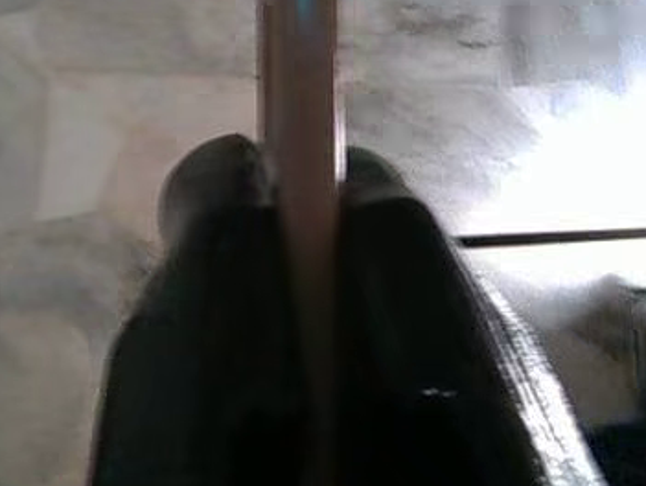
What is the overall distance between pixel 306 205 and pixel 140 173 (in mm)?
820

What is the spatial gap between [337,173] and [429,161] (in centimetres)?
114.9

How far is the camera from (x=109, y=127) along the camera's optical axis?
2.753ft

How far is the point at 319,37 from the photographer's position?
72 millimetres

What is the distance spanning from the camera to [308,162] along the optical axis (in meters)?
0.072

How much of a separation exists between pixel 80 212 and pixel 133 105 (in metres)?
0.147

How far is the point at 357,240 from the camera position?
0.069 m

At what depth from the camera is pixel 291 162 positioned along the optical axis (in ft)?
0.236

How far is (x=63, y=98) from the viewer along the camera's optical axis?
2.644 feet

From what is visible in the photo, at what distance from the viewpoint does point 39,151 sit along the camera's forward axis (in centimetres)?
78.4

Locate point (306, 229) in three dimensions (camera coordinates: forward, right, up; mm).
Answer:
(71, -2, 1)

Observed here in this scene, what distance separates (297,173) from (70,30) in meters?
0.835

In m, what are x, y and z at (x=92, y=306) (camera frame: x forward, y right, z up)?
(0.807, -0.252, -0.070)

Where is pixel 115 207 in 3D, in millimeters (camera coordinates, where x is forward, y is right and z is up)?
(836, -238, 40)

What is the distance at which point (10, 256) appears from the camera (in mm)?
752

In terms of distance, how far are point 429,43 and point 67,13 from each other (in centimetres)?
63.3

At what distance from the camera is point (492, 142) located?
1.318m
